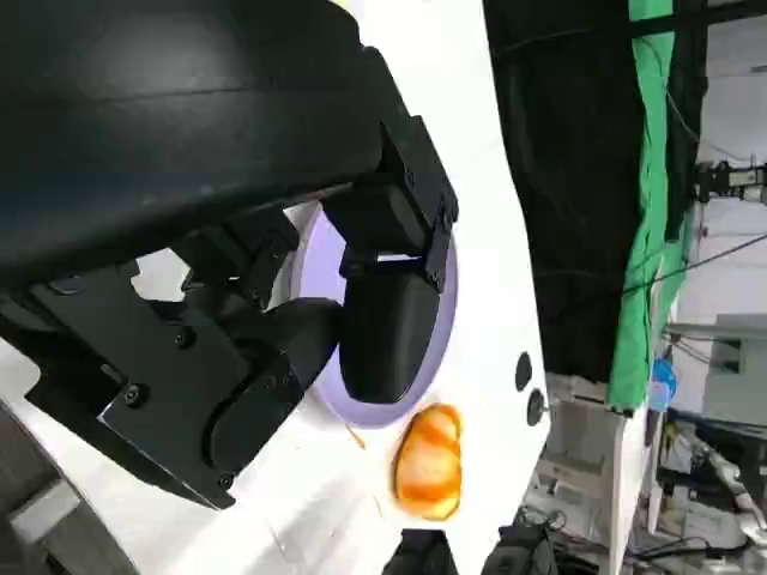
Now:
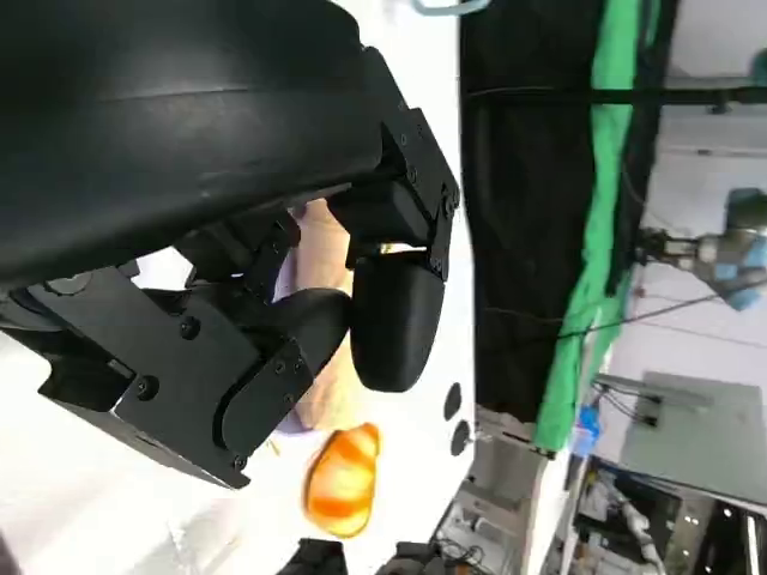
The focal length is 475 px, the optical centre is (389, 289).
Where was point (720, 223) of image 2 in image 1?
out of view
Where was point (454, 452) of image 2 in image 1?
[531, 422]
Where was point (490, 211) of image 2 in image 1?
[534, 171]
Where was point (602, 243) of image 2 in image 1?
[657, 188]
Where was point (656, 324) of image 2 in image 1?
[724, 263]
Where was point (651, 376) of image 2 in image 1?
[724, 319]
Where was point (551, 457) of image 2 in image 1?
[629, 415]
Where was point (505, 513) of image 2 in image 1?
[585, 476]
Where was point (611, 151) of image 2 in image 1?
[657, 86]
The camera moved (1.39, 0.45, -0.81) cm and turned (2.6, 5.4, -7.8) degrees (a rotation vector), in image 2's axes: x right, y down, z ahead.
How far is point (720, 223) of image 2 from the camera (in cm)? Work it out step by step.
Same point in image 1: out of view, so can't triangulate
Depth by eye ≈ 168.4 cm
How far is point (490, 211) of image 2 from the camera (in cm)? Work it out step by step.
Same point in image 1: (534, 171)
Lens distortion: small
With the camera's turn undone = (534, 171) rotated by (-2.6, -5.4, 7.8) degrees = (498, 213)
Disparity in x = 498 - 490 = 8 px, too small to triangulate
Depth by eye ≈ 93.7 cm
